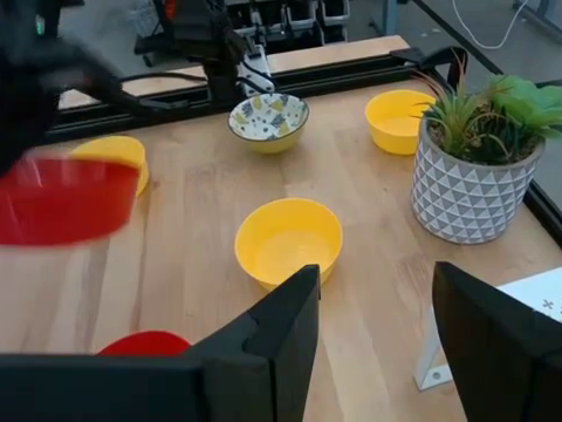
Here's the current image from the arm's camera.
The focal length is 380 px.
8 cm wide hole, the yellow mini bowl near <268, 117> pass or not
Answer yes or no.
No.
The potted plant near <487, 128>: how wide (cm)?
About 11.7 cm.
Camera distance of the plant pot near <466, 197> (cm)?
About 39.6 cm.
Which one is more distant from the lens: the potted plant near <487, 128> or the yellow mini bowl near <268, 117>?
The yellow mini bowl.
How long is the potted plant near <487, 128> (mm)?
About 181 mm.
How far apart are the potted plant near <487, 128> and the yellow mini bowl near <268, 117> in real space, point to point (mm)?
About 351 mm.
